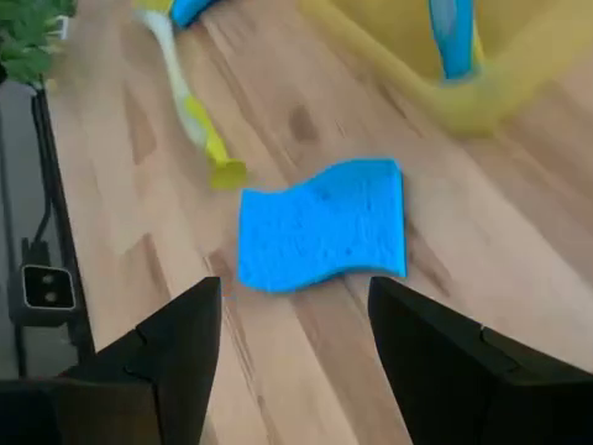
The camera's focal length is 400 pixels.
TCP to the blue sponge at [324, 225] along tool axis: 5 in
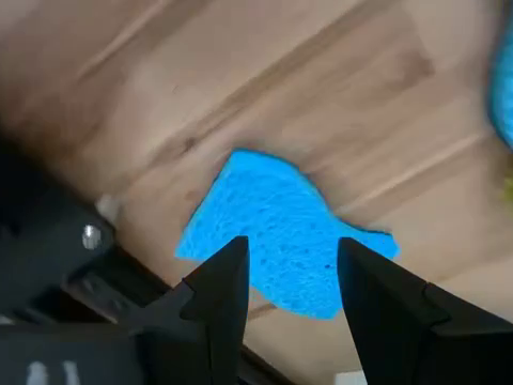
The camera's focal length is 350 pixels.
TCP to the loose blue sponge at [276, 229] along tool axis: 3 in
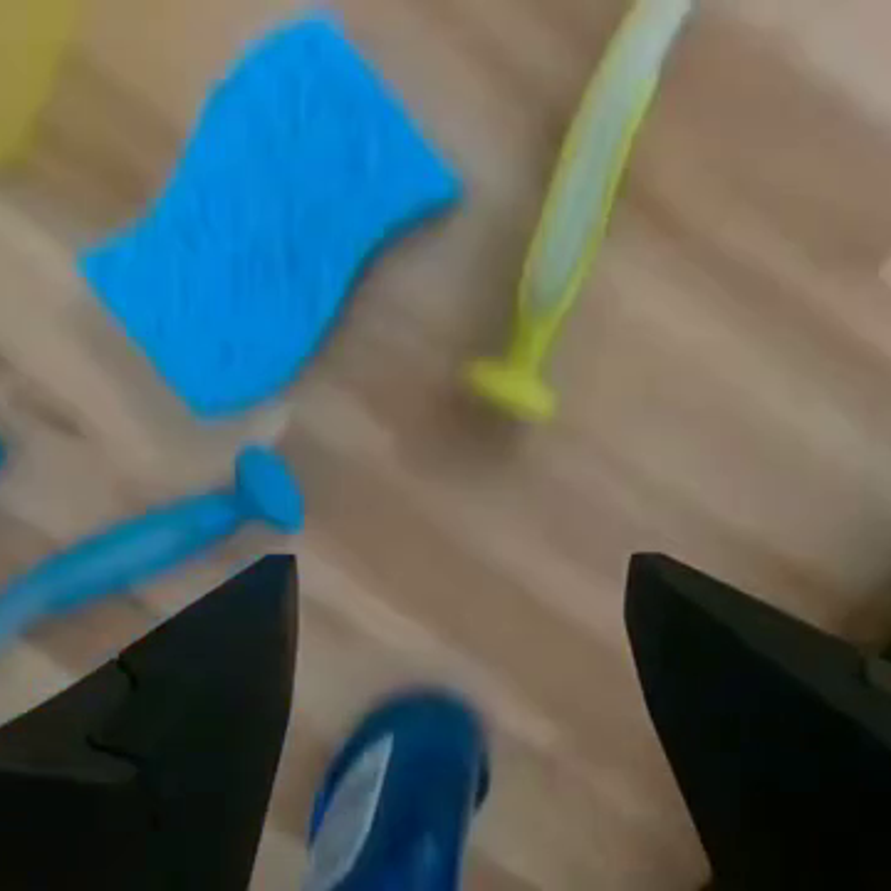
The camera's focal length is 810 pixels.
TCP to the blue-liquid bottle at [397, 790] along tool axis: 3 in
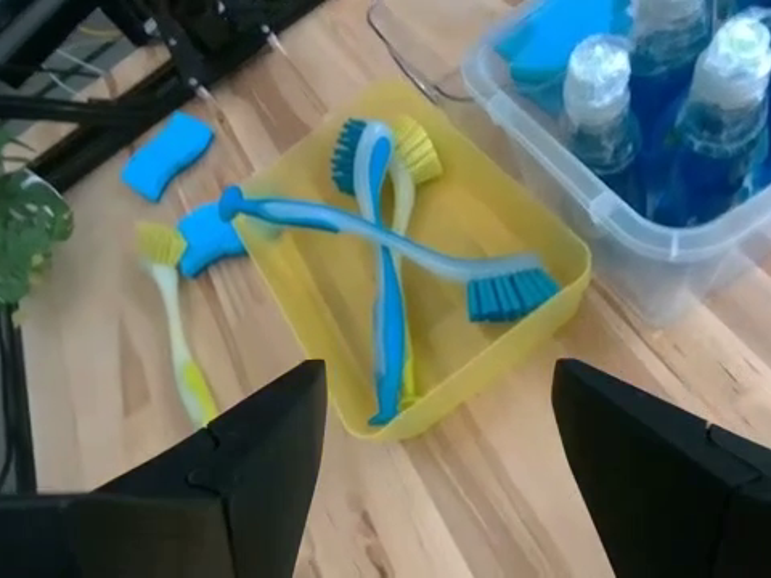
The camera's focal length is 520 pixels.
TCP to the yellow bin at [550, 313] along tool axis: 8 in
